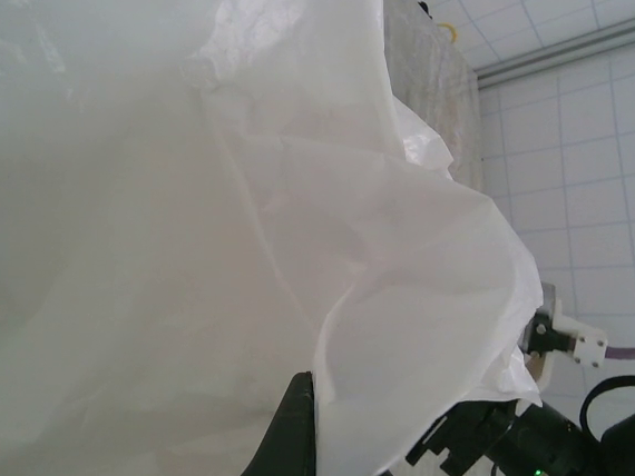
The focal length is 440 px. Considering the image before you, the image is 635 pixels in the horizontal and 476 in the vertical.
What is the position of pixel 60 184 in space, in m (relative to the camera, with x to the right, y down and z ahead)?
(-0.122, -0.026, 0.204)

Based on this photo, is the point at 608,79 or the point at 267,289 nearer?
the point at 267,289

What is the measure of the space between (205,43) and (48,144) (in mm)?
118

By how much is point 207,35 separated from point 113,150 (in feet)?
0.328

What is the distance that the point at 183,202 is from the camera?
257mm

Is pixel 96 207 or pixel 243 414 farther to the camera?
pixel 243 414

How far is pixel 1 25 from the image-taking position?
186 millimetres

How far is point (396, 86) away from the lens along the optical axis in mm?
509

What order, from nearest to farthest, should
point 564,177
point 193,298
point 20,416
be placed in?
point 20,416, point 193,298, point 564,177

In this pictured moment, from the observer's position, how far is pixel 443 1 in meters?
0.635

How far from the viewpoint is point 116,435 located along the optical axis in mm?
212

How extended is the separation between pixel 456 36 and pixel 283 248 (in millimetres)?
604

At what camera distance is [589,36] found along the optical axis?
721 millimetres

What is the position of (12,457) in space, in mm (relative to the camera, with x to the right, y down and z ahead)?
(-127, 92, 176)

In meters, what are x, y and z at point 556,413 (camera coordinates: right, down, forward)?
(0.165, 0.121, 0.299)

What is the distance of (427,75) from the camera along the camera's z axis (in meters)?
0.592

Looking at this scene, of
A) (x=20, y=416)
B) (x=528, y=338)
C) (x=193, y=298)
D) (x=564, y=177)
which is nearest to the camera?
(x=20, y=416)

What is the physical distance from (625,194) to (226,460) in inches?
28.77

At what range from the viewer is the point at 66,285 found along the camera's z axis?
203 mm

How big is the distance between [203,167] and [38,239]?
0.102m

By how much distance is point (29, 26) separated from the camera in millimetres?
196

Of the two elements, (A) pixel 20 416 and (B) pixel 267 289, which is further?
(B) pixel 267 289

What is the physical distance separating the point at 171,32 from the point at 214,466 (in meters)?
0.255
